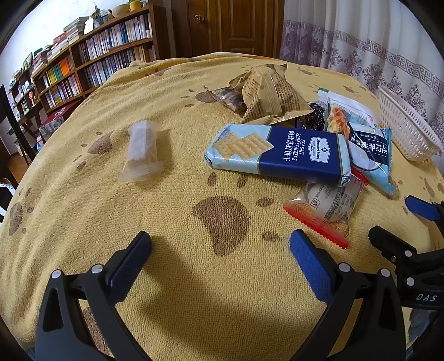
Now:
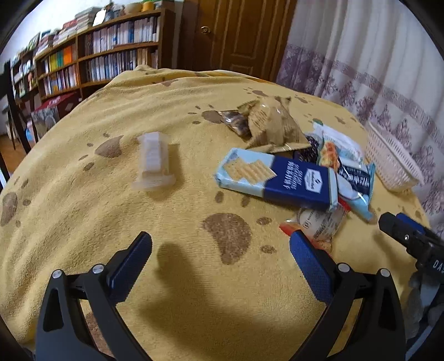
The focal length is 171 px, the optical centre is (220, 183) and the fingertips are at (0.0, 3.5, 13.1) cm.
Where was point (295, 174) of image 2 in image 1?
[297, 144]
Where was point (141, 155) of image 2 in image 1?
[129, 145]
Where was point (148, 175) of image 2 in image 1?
[135, 165]
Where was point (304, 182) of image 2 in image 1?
[307, 151]
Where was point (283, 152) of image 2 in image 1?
[283, 122]
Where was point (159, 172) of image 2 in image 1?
[145, 160]
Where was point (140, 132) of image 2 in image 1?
[131, 124]
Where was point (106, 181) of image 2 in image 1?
[97, 178]
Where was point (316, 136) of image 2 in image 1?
[321, 103]
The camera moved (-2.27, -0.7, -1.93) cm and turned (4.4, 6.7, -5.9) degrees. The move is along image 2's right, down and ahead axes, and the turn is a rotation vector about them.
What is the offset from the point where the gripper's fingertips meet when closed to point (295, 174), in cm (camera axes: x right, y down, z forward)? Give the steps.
In image 1: (297, 144)
Lens distortion: small
With the camera's turn undone = (297, 144) rotated by (-4.4, -6.7, 5.9) degrees = (276, 166)
Disparity in x = 276 − 295 = -19 px
Pixels from centre = 276 − 220 = 56 px
Depth = (focal length × move right − pixels from centre × move ahead) / disparity = (171 × (-2.27) − 56 × (-1.93)) / (-19) = (-388.17 − (-108.08)) / (-19) = -280.09 / (-19) = 14.7 cm
Right of the camera ≈ 6.9 cm
Down from the camera ≈ -0.8 cm
Offset = (right, down, depth) − fingertips = (6.9, -0.8, 14.7) − (0.0, 3.5, 13.1) = (6.9, -4.3, 1.6) cm
Would closing now pinch that exact spot? no
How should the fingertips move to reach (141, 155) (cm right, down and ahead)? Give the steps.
In image 1: (129, 145)
Lens distortion: too large to triangulate
Estimated depth ≈ 17.6 cm
Right of the camera ≈ -8.9 cm
Down from the camera ≈ -3.2 cm
Offset = (right, down, depth) − fingertips = (-8.9, -3.2, 17.6) − (0.0, 3.5, 13.1) = (-8.9, -6.7, 4.5) cm
Would closing now pinch that exact spot? no
